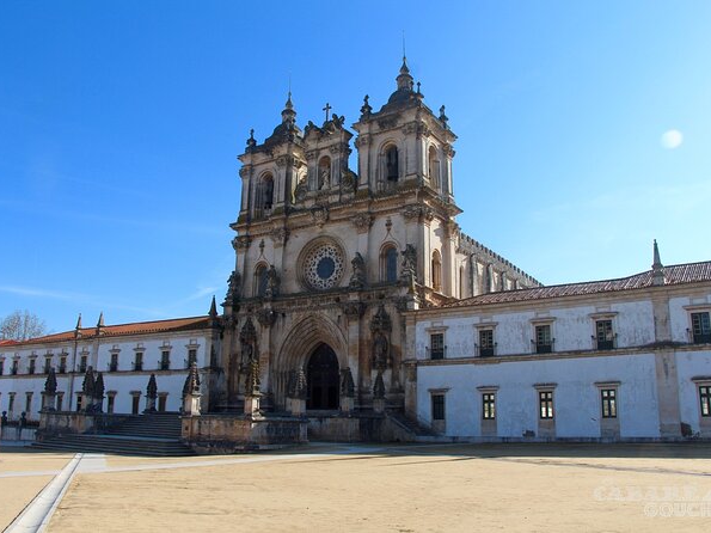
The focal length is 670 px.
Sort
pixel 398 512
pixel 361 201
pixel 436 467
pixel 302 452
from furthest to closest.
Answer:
1. pixel 361 201
2. pixel 302 452
3. pixel 436 467
4. pixel 398 512

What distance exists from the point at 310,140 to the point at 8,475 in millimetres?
35411

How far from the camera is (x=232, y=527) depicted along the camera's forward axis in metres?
10.2

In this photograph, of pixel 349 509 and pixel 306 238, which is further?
pixel 306 238

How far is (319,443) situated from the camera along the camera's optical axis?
3448 centimetres

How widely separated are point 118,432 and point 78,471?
20.6m

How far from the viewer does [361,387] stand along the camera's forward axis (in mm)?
41758

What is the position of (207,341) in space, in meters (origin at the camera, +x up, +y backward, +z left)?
(-5.67, -50.58, 11.26)

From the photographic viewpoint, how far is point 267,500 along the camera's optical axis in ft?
44.6

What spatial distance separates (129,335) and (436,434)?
29.9 metres

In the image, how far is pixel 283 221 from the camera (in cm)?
4953

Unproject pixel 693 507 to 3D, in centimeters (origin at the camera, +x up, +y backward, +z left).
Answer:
(-416, -1161, -584)

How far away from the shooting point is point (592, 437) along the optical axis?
3343 centimetres

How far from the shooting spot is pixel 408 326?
40.1 metres

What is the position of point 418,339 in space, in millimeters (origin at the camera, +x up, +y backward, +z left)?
(-4362, -39676, -3757)

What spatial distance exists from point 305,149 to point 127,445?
26662mm

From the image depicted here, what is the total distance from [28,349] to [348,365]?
37.5m

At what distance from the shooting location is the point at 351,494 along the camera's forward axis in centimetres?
1452

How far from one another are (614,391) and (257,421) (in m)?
17.6

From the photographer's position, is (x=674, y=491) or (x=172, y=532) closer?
(x=172, y=532)

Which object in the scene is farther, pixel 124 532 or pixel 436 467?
pixel 436 467

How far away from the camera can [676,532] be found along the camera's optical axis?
9.42 meters

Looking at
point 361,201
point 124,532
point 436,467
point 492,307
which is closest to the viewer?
point 124,532
